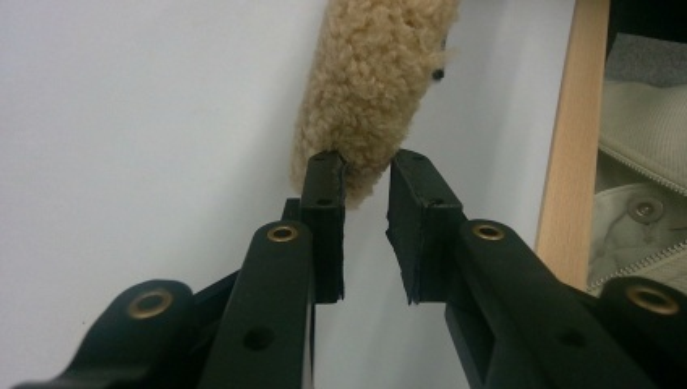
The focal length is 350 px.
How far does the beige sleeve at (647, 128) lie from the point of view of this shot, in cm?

22.8

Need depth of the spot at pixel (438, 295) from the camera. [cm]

8.8

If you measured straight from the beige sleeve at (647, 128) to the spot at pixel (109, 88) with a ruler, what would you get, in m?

0.339

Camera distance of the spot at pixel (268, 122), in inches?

7.7

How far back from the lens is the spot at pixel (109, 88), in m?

0.205

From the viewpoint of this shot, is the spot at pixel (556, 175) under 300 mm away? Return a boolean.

true

